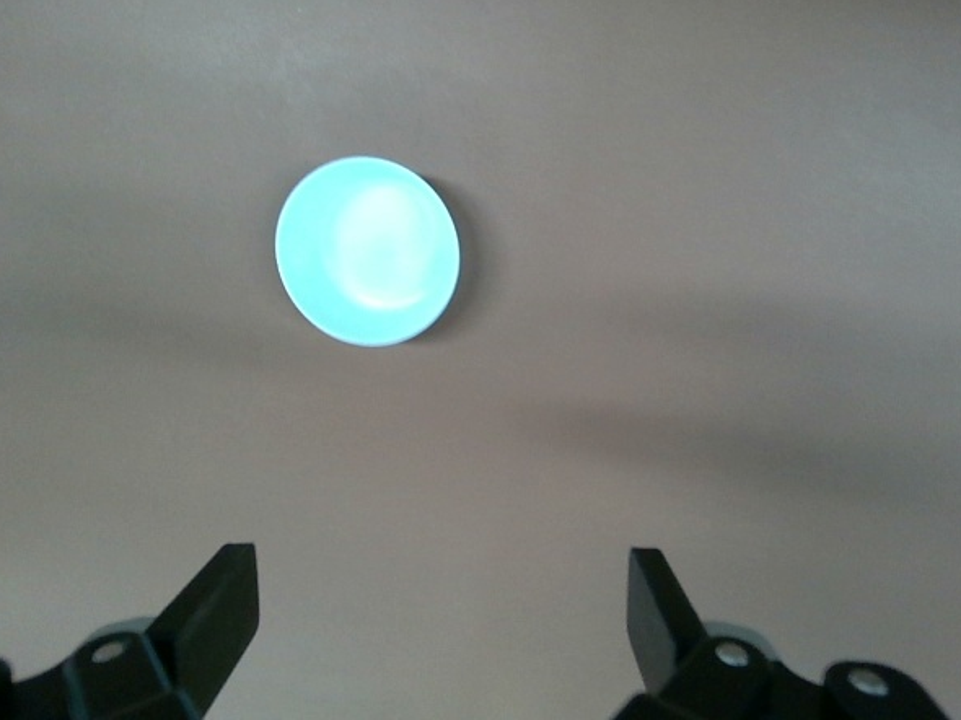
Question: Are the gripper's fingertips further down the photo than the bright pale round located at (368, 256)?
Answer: Yes

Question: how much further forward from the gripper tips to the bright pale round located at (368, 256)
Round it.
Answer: 29 cm

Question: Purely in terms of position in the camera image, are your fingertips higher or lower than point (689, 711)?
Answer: Higher

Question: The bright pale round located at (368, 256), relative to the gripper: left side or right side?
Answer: Left

